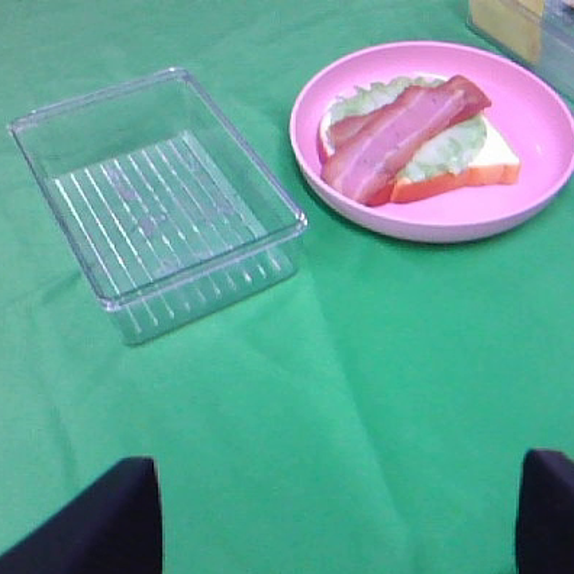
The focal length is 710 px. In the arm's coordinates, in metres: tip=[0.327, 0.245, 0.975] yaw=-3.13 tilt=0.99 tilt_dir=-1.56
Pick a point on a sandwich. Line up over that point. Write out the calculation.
Sandwich: at (412, 138)
Going straight down, the gripper lands: below the picture
Gap right in the picture ~ 0.062 m
Gap up in the picture ~ 0.360 m
Picture right, in the arm's axes = (cos(yaw), sin(yaw)) = (cos(-3.13), sin(-3.13)) = (-1.000, -0.012)
Picture up, in the arm's axes = (-sin(yaw), cos(yaw)) = (0.012, -1.000)
Move = gap right * picture right + gap up * picture up = 0.062 * (-1.000, -0.012) + 0.360 * (0.012, -1.000) = (-0.058, -0.361) m
New position = tip + move = (0.327, 0.245) + (-0.058, -0.361) = (0.269, -0.116) m
Length of the move = sqrt((-0.058)**2 + (-0.361)**2) = 0.366 m
Lined up before the move (within 0.02 m)? 0.366 >= 0.02, so no
